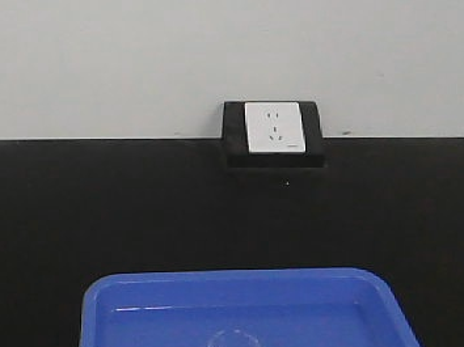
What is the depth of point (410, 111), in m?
1.05
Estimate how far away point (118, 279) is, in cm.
71.5
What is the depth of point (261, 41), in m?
0.98
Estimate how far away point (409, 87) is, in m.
1.03
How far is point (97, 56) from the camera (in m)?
1.00
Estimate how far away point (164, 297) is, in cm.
71.5
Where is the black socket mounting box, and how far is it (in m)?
(257, 135), 0.971 m
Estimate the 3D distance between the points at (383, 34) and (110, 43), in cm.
41.7
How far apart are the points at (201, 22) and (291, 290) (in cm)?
42.1
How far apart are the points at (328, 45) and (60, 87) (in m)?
0.42
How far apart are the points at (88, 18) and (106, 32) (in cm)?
3.4
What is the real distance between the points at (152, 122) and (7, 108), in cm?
23.2
